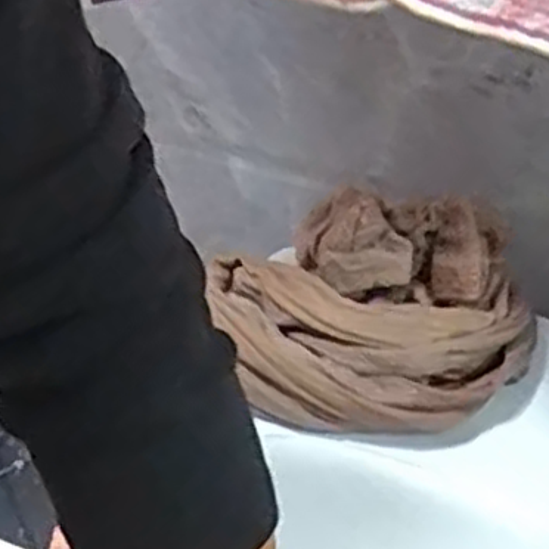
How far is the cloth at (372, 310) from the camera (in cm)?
58.3
